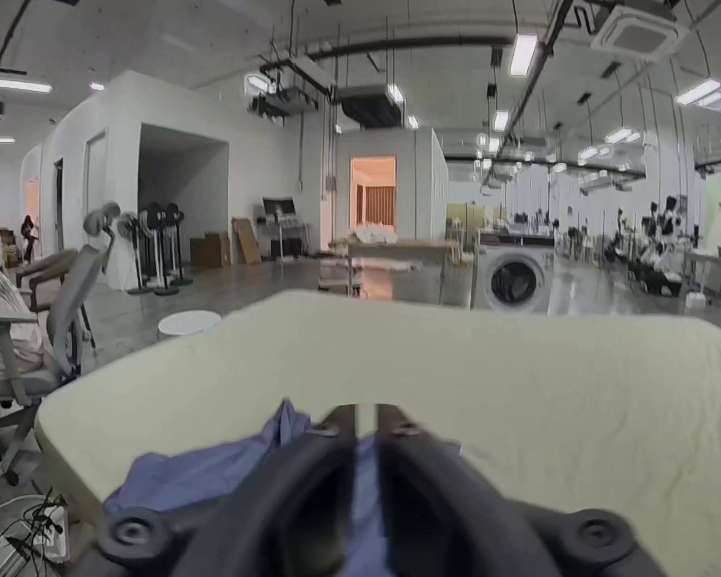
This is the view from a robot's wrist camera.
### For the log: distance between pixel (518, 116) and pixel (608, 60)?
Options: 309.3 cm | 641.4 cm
309.3 cm

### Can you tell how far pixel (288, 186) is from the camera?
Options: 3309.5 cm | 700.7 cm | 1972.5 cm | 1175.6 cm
700.7 cm

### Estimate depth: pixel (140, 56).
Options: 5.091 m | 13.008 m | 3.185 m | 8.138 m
5.091 m

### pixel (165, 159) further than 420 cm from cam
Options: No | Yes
Yes

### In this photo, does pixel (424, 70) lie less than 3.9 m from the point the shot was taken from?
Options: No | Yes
No

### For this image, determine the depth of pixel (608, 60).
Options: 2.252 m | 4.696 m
4.696 m

